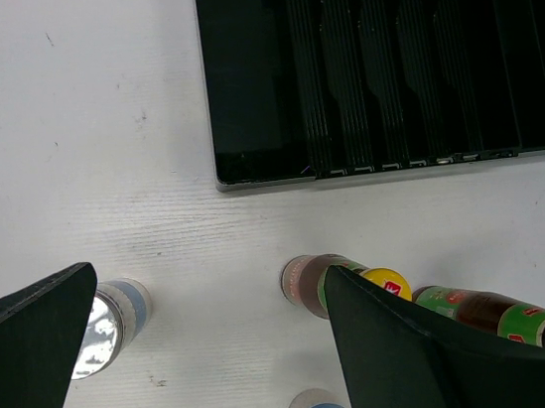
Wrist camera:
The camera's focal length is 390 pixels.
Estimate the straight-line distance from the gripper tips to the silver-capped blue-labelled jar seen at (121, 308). Straight-line range from the fingertips to the silver-capped blue-labelled jar seen at (121, 308): 0.148 m.
